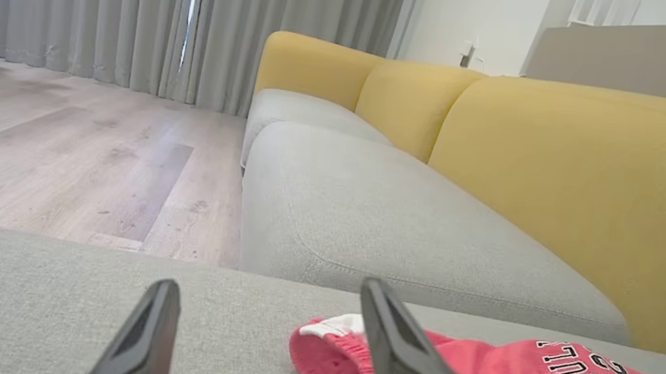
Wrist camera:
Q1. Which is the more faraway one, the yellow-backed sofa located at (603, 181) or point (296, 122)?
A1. point (296, 122)

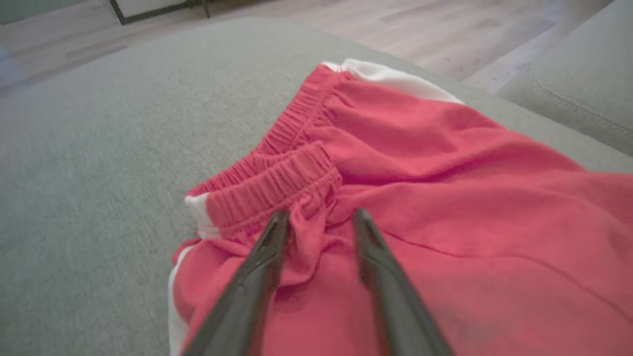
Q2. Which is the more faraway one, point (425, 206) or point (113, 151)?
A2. point (113, 151)

